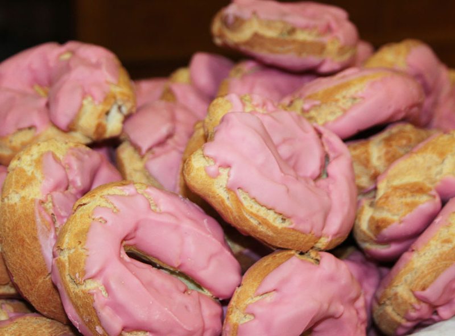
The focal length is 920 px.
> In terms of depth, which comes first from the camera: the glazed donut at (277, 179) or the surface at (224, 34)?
glazed donut at (277, 179)
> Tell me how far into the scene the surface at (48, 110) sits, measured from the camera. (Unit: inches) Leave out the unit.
20.3
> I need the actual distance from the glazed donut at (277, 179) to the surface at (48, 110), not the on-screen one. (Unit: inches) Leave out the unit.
5.9
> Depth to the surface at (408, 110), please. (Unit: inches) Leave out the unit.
20.7
